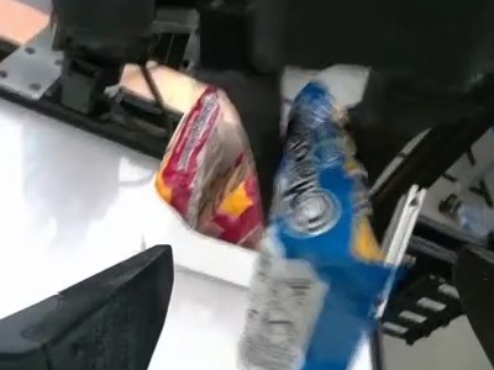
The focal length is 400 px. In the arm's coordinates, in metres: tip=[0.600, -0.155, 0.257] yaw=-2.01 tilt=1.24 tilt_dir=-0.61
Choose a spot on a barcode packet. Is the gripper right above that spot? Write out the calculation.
Barcode packet: at (321, 280)
Going straight down, the gripper lands at: (319, 269)
Error right in the picture ≈ 0.000 m
Error up in the picture ≈ -0.004 m
Picture right, in the arm's axes = (cos(yaw), sin(yaw)) = (cos(-2.01), sin(-2.01)) = (-0.425, -0.905)
Picture up, in the arm's axes = (-sin(yaw), cos(yaw)) = (0.905, -0.425)
Move = error right × picture right + error up × picture up = 0.000 × (-0.425, -0.905) + (-0.004) × (0.905, -0.425) = (-0.004, 0.002) m
Target = tip + move = (0.600, -0.155) + (-0.004, 0.002) = (0.596, -0.153) m
Distance to move = √((-0.004)² + 0.002²) = 0.004 m
Lined up (within 0.02 m)? 0.004 < 0.02, so yes
